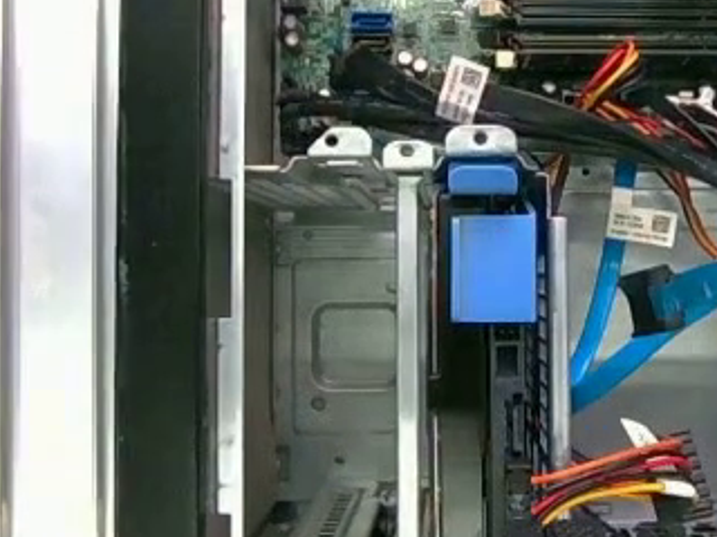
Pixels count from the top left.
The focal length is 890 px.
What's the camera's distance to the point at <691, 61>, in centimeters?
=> about 32.4 cm
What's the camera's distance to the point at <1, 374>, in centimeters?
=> about 39.7 cm
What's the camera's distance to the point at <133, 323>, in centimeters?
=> about 20.7 cm
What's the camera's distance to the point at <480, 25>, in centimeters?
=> about 35.3 cm
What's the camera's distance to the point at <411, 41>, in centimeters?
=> about 35.7 cm
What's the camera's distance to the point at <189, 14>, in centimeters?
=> about 20.6 cm
